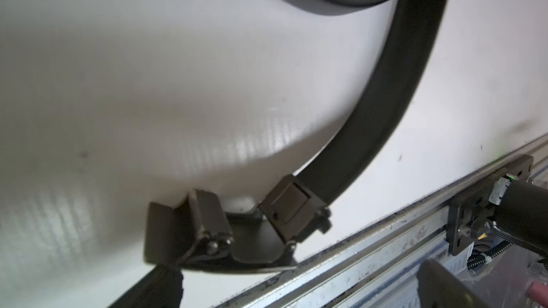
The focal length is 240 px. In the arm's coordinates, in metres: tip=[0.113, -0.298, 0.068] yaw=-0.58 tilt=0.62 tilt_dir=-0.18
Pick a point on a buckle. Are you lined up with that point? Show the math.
Buckle: pixel (289, 207)
Going straight down, the gripper lands at: (249, 207)
Error right in the picture ≈ 0.014 m
Error up in the picture ≈ 0.006 m
Picture right, in the arm's axes = (cos(yaw), sin(yaw)) = (cos(-0.58), sin(-0.58)) = (0.836, -0.548)
Picture up, in the arm's axes = (-sin(yaw), cos(yaw)) = (0.548, 0.836)
Move = error right · picture right + error up · picture up = 0.014 · (0.836, -0.548) + 0.006 · (0.548, 0.836) = (0.015, -0.003) m
New position = tip + move = (0.113, -0.298) + (0.015, -0.003) = (0.128, -0.301) m
Distance to move = √(0.015² + (-0.003)²) = 0.015 m
Lined up (within 0.02 m)? 0.015 < 0.02, so yes
